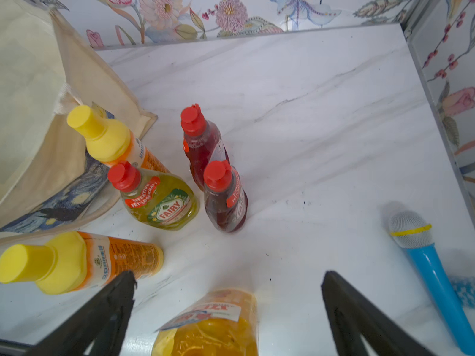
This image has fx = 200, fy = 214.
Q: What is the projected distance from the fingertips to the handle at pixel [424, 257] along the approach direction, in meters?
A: 0.147 m
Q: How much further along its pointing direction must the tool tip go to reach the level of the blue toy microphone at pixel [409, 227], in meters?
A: 0.173 m
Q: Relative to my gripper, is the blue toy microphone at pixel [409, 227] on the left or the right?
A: right
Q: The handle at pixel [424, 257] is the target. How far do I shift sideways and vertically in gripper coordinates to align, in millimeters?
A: 288 mm to the right, 148 mm down
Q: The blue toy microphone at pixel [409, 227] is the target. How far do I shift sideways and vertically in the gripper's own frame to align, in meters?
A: 0.274 m to the right, 0.119 m down
